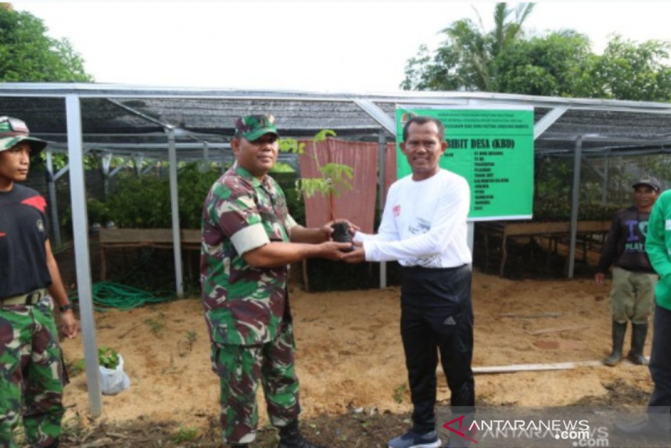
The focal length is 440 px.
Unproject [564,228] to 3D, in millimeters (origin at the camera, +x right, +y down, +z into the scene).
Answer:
(4287, 79, 8266)

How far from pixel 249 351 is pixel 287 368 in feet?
1.17

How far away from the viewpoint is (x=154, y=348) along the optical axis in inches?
191

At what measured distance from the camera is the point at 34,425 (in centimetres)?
261

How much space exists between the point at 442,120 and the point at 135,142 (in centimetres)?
808

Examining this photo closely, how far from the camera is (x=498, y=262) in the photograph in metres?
9.17

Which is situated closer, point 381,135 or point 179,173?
point 381,135

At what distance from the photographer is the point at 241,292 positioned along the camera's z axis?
7.86 feet

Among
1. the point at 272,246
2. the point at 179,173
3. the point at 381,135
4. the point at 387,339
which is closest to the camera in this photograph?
the point at 272,246

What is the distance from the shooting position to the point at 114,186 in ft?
55.9

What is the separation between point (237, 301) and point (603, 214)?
27.2 ft

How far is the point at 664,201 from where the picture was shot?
2574 millimetres

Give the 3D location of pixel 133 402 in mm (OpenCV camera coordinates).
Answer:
(-1671, 1472, 3648)

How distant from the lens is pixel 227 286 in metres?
2.40

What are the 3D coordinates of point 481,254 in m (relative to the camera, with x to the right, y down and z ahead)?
(3.25, 0.68, 9.82)

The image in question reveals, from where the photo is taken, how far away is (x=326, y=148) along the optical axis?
17.8 feet

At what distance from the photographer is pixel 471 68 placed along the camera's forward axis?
16562mm

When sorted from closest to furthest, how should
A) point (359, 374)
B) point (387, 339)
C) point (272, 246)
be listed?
point (272, 246)
point (359, 374)
point (387, 339)

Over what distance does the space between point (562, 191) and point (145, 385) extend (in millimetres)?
12028

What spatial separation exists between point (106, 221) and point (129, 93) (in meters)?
6.61

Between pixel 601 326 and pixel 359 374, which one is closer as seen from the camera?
pixel 359 374

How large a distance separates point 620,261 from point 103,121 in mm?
5540

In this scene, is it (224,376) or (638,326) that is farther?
(638,326)
